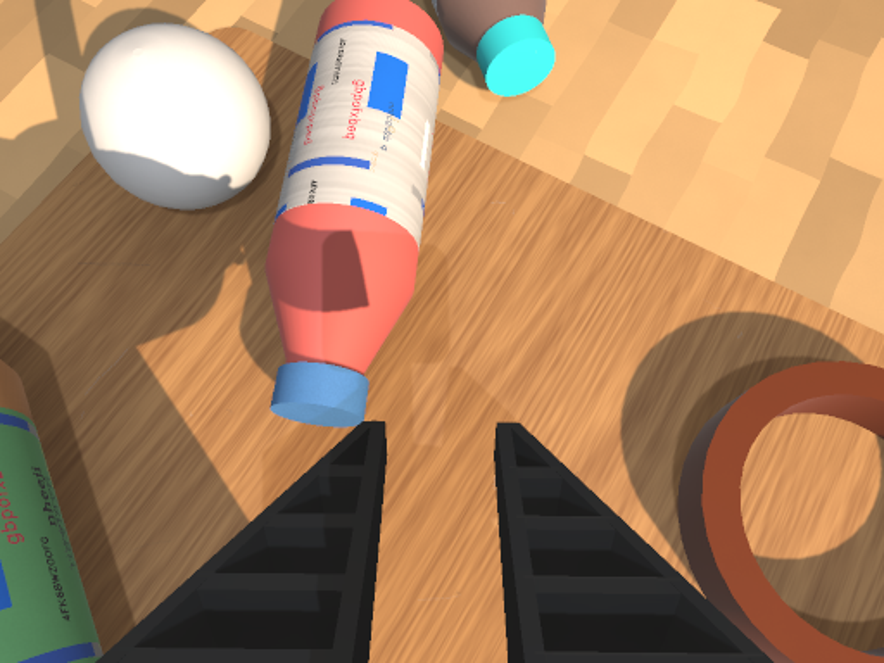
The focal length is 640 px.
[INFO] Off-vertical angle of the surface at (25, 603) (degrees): 27
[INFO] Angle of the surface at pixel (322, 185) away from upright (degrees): 79
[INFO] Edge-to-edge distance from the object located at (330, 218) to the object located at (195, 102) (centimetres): 1.1
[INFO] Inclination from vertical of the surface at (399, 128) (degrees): 50
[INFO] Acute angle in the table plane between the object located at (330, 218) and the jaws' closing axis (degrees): 85
